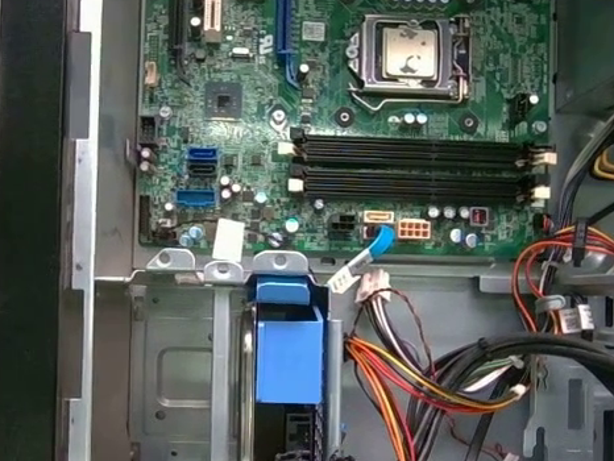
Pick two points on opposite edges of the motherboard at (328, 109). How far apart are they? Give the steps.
Physical size ~ 24.9 cm
Endpoints: (140, 109), (548, 109)
Apparent size = 548 - 140 = 408 px
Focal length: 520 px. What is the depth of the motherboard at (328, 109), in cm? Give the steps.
Depth = focal length * physical size / apparent size = 520 * 24.9 / 408 = 31.7 cm
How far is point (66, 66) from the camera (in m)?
0.152
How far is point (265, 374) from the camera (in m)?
0.166
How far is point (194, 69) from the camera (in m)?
0.309
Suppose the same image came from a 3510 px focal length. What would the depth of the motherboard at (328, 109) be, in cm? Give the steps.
Depth = focal length * physical size / apparent size = 3510 * 24.9 / 408 = 214.2 cm
